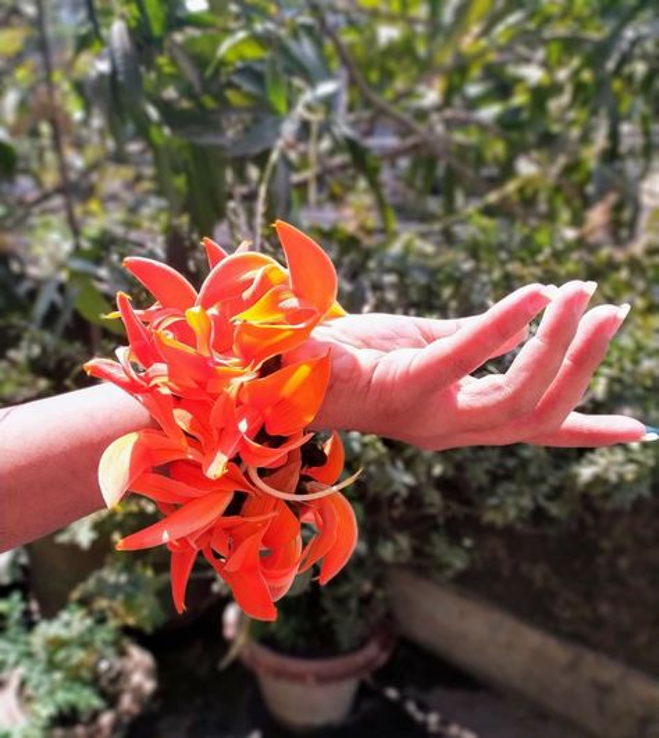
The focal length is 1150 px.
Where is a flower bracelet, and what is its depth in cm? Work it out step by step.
Position in the image: (232, 421)
Edges: (216, 243), (246, 613)
Apparent size = √((246 − 216)² + (613 − 243)²) = 371 px
Actual size ≈ 17.5 cm
Depth = focal length × actual size / apparent size = 1150 × 17.5 / 371 = 54.2 cm
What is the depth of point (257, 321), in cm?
53.9
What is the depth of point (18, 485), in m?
0.56
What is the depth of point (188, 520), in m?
0.53
